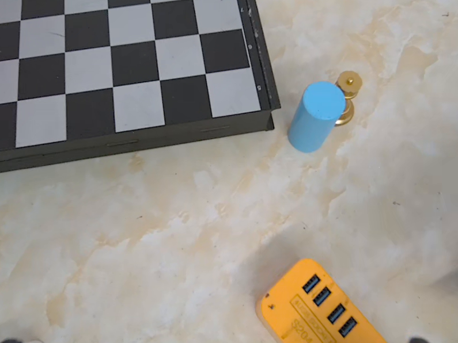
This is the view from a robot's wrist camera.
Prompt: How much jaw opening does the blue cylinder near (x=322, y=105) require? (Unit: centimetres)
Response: roughly 2.8cm

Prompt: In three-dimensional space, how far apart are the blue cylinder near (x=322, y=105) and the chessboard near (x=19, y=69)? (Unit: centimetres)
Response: roughly 22.9cm

